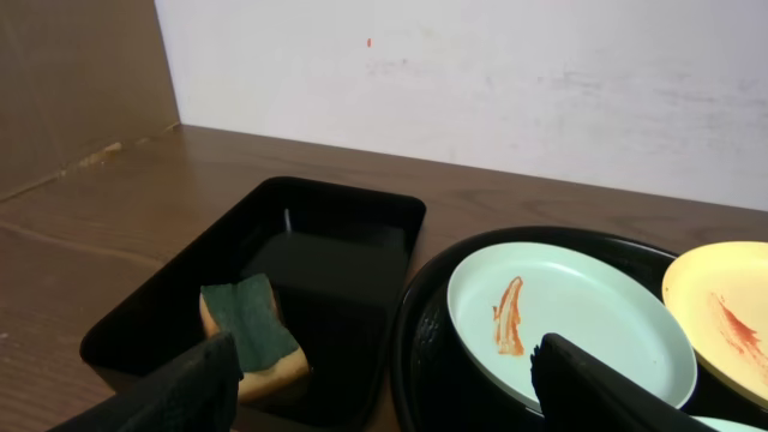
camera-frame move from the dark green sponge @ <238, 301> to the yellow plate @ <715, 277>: 0.426 meters right, 0.007 meters up and 0.067 meters forward
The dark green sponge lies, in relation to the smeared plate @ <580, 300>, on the left side of it in the image.
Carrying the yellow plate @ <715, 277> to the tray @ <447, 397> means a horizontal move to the left in the frame.
